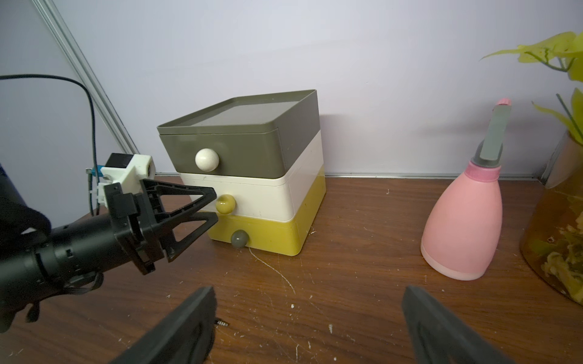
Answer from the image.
Estimate, in the real 3D scene, the distance from the drawer at pixel 245,141 to the surface at 156,69. It's about 49.2 cm.
What distance is the drawer at pixel 245,141 from the camera at? About 25.8 cm.
The surface at 330,146 is how far from the surface at 455,204? Around 31.9 cm.
what depth is the surface at 428,305 at Around 7.7 cm.
